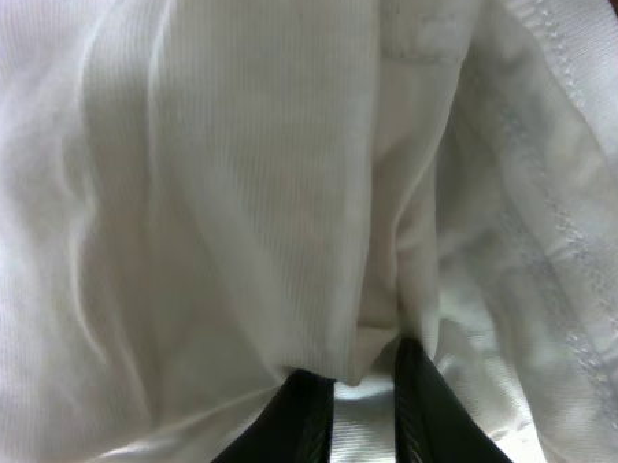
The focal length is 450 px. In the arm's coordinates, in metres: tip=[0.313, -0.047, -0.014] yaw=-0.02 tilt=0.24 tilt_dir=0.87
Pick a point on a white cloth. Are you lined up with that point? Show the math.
White cloth: pixel (278, 166)
Where the gripper would land: (363, 377)
Error right in the picture: about -0.015 m
Error up in the picture: about 0.047 m
Picture right, in the arm's axes = (cos(yaw), sin(yaw)) = (cos(-0.02), sin(-0.02)) = (1.000, -0.020)
Picture up, in the arm's axes = (-sin(yaw), cos(yaw)) = (0.020, 1.000)
Move = error right * picture right + error up * picture up = -0.015 * (1.000, -0.020) + 0.047 * (0.020, 1.000) = (-0.014, 0.047) m
New position = tip + move = (0.313, -0.047) + (-0.014, 0.047) = (0.299, 0.000) m
Distance to move = sqrt((-0.014)^2 + 0.047^2) = 0.049 m
Lined up (within 0.02 m)? 0.049 >= 0.02, so no
